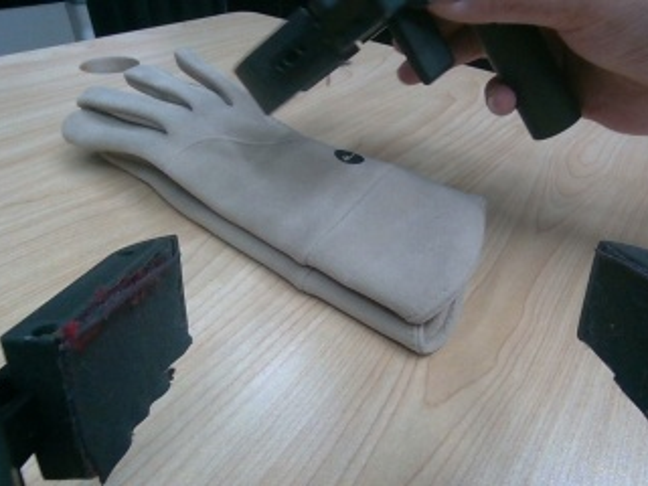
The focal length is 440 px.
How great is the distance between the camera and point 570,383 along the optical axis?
6.17 inches

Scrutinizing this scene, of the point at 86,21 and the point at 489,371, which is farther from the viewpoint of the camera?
the point at 86,21

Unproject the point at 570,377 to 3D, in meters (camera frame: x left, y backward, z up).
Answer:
(-0.092, -0.159, -0.050)

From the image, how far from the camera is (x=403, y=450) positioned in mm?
137

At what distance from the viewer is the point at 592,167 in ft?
0.941

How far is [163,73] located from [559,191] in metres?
0.244

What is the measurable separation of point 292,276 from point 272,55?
8.9 centimetres

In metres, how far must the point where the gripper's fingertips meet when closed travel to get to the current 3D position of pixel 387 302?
0.056

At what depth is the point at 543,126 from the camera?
0.198 meters

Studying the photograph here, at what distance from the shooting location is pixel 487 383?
0.156 metres

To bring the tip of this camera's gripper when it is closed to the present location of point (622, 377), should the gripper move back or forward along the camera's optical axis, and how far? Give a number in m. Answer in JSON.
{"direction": "back", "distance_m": 0.032}

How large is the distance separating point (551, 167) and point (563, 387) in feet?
0.582

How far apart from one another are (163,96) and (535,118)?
194 mm

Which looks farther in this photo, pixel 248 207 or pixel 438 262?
pixel 248 207

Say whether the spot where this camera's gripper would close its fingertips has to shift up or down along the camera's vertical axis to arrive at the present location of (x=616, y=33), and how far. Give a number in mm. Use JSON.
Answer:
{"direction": "up", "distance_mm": 81}

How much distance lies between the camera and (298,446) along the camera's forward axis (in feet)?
0.450

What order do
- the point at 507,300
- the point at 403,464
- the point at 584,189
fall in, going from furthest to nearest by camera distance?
the point at 584,189 → the point at 507,300 → the point at 403,464

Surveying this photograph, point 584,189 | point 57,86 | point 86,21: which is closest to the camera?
point 584,189

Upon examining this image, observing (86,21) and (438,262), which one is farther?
(86,21)

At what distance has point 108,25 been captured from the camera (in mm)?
1718

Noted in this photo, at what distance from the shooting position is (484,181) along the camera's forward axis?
0.268m

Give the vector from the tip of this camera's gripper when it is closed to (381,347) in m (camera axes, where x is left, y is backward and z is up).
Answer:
(-0.008, -0.055, -0.032)

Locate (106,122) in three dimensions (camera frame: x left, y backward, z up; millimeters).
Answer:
(121, -248, 67)

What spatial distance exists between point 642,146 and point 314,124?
0.803 feet

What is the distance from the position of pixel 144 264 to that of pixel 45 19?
5.672ft

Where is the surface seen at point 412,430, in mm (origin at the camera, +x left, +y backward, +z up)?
(-29, -142, -61)

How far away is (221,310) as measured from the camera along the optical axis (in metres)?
0.180
